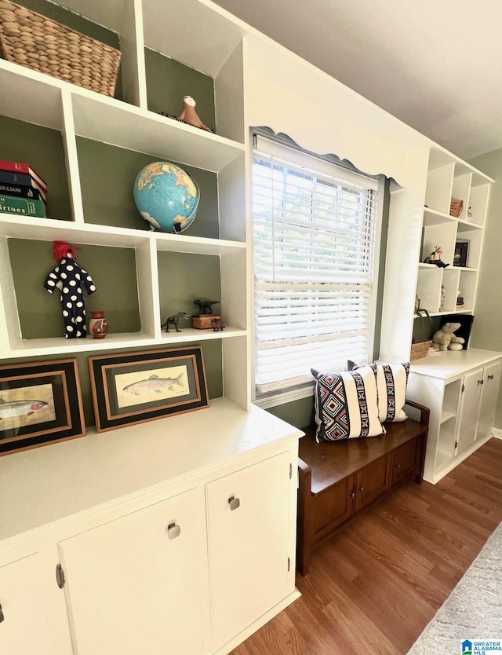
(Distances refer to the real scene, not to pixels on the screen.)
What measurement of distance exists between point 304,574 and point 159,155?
207 centimetres

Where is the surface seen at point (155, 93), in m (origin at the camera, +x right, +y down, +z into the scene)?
(-0.40, -0.99, 1.16)

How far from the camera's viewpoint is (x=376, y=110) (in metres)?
1.47

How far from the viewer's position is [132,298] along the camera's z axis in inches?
46.1

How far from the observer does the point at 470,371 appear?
211 cm

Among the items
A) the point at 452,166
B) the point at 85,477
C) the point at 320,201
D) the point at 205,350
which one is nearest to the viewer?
the point at 85,477

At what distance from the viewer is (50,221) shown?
800 millimetres

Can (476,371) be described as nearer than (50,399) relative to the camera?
No

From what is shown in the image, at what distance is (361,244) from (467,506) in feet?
6.16

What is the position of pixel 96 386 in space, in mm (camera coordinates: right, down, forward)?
(-610, 231, 1081)

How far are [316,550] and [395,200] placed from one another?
7.64 feet

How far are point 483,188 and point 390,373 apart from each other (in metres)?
2.09

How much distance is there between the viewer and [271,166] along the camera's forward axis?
4.96 feet

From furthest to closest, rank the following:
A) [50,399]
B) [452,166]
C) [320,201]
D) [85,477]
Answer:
[452,166]
[320,201]
[50,399]
[85,477]

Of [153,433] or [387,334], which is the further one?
[387,334]

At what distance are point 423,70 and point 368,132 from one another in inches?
14.4

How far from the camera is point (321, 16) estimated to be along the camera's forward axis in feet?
4.01

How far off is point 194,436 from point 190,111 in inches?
49.4

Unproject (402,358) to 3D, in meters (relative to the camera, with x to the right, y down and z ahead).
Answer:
(1.17, 0.24, 2.12)

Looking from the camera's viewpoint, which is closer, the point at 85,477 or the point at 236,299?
the point at 85,477

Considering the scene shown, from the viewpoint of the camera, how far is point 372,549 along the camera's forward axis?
149 centimetres

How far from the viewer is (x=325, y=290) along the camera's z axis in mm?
1857

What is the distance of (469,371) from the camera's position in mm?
2104
